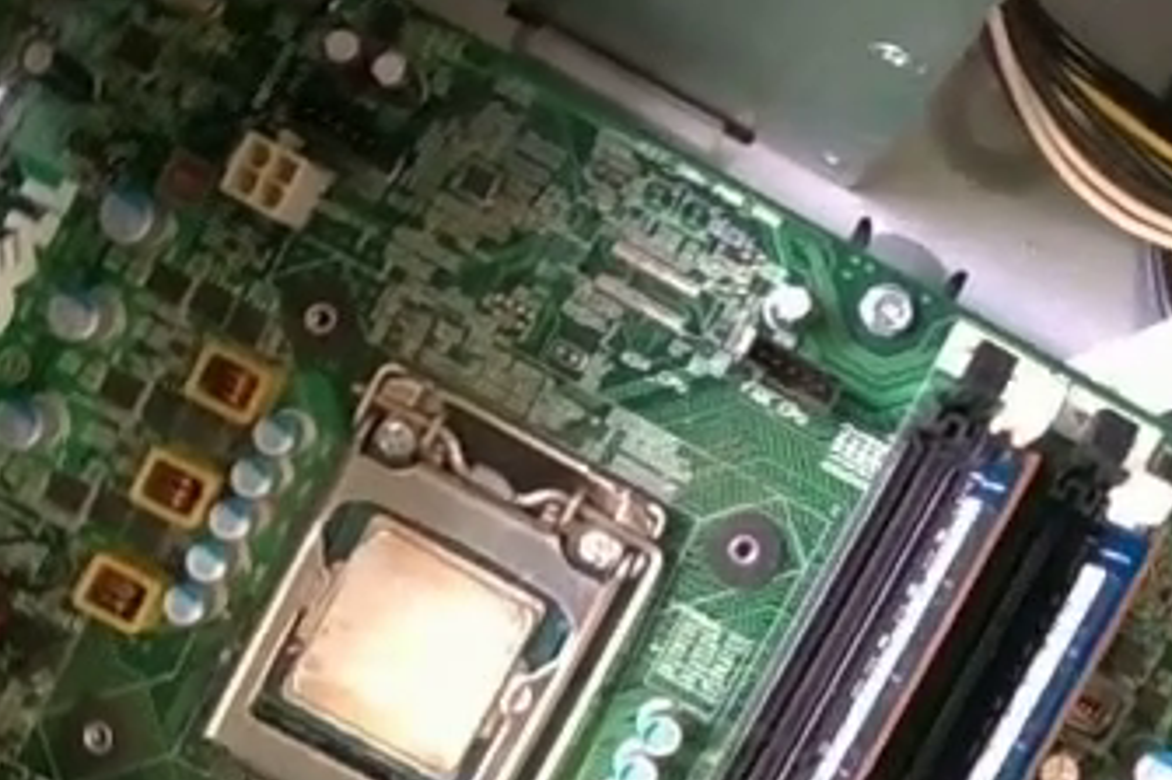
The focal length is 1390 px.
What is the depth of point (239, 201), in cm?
20.2
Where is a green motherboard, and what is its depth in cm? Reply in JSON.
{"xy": [183, 239], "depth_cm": 21.4}
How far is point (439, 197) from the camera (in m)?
0.214
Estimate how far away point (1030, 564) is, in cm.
20.3
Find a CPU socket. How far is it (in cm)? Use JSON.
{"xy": [470, 578], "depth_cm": 21.2}
